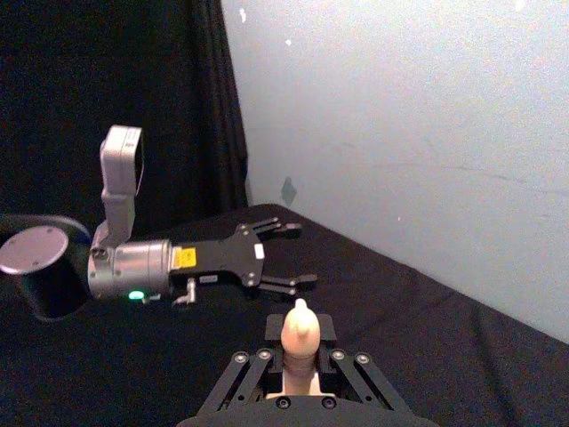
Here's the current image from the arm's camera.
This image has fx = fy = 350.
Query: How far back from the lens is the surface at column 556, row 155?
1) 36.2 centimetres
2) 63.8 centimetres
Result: 1) 36.2 centimetres
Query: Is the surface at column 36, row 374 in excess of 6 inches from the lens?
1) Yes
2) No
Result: 1) Yes
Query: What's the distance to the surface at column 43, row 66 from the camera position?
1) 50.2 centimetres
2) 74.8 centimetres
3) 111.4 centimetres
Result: 2) 74.8 centimetres
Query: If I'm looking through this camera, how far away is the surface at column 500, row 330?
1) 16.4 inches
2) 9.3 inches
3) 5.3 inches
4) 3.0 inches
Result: 1) 16.4 inches
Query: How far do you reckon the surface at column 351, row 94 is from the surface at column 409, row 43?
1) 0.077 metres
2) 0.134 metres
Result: 2) 0.134 metres
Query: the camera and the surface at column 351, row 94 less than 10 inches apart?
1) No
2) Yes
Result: 1) No
